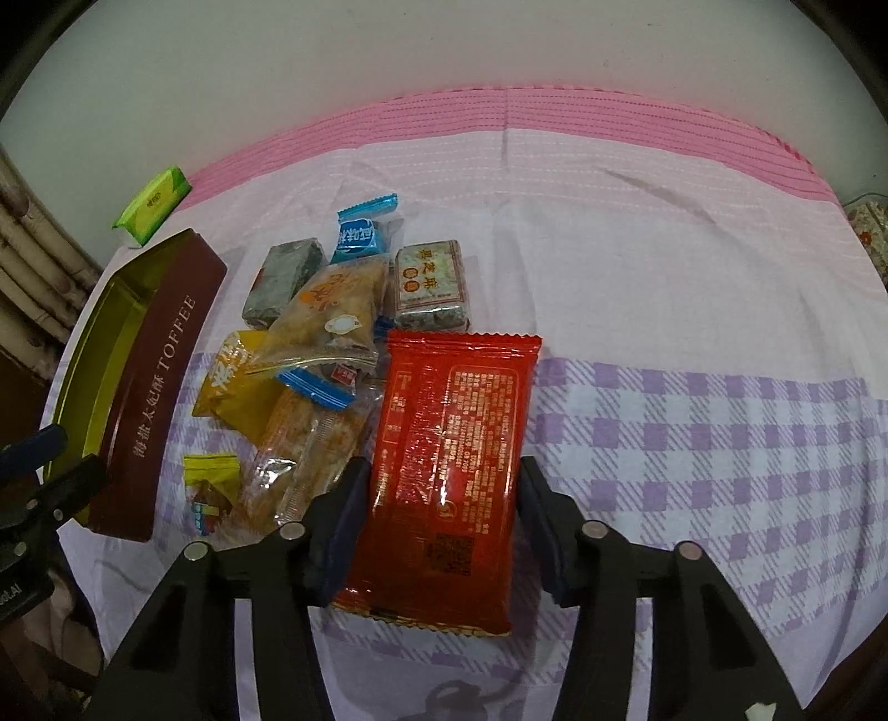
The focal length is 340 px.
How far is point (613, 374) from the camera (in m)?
0.138
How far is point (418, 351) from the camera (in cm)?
12.8
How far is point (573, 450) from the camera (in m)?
0.128
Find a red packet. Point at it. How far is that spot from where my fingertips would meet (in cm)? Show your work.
Where the fingertips would meet: at (445, 472), depth: about 12.9 cm
Red packet: at (448, 459), depth: about 10.9 cm
Forward = object depth - fingertip depth = 10.9 - 12.9 = -2.0 cm
Right of the fingertips: about 0.1 cm
Down from the fingertips: about -1.0 cm
Distance = sqrt(forward^2 + right^2 + down^2) = sqrt((-2.0)^2 + 0.1^2 + (-1.0)^2) = 2.2 cm
